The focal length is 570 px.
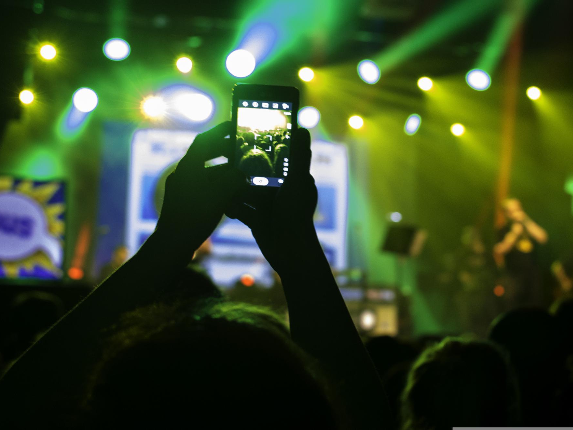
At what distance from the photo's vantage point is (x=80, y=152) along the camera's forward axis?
8.96 meters

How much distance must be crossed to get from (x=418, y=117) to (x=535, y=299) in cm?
294

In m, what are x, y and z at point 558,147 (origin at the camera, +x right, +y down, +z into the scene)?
(3.89, -0.97, 8.16)

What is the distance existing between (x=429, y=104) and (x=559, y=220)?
2.91 meters

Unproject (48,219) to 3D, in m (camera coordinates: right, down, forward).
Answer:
(-3.22, 0.07, 7.64)

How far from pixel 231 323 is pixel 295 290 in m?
0.24

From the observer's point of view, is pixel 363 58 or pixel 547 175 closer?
pixel 363 58

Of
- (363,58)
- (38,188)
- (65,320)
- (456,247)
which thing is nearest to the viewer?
(65,320)

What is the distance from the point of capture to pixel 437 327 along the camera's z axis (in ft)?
31.1

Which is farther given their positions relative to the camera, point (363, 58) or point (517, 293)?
point (517, 293)

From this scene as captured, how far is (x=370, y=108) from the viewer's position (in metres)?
8.75

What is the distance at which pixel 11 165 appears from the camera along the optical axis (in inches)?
341

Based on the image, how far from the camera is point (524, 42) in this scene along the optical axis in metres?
6.10

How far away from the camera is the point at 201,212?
76 centimetres

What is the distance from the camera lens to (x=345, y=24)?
18.4ft

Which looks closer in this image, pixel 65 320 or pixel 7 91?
pixel 65 320

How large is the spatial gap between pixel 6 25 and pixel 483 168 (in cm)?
741

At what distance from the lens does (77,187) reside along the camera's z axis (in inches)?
352

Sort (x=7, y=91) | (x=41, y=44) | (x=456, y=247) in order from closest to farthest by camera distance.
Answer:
(x=7, y=91) < (x=41, y=44) < (x=456, y=247)

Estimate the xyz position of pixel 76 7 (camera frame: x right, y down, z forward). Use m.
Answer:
(-1.90, -1.88, 5.13)

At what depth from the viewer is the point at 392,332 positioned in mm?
7806

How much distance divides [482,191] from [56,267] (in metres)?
6.60

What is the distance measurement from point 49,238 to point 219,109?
9.79 ft
